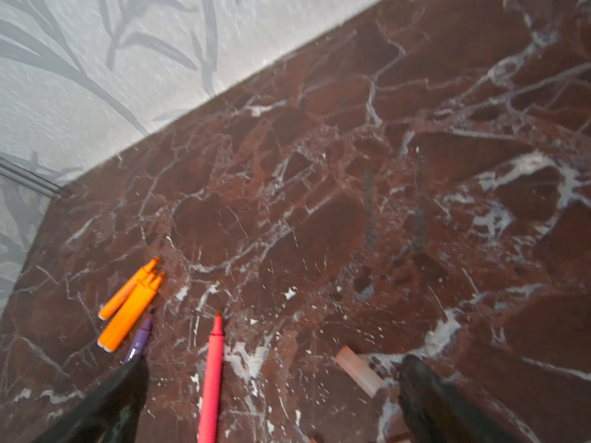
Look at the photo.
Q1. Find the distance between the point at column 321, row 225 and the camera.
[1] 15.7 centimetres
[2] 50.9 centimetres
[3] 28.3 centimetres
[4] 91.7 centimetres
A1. 3

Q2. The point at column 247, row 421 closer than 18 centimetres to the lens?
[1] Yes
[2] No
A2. 2

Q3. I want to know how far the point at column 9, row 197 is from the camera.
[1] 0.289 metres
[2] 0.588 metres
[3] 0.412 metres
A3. 2

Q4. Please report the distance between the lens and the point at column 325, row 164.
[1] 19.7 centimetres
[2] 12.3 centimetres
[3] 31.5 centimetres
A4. 3

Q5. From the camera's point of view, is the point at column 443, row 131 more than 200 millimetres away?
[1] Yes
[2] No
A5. 1

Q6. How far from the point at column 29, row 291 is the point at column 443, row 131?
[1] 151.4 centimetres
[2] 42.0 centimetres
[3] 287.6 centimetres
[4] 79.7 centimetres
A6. 4

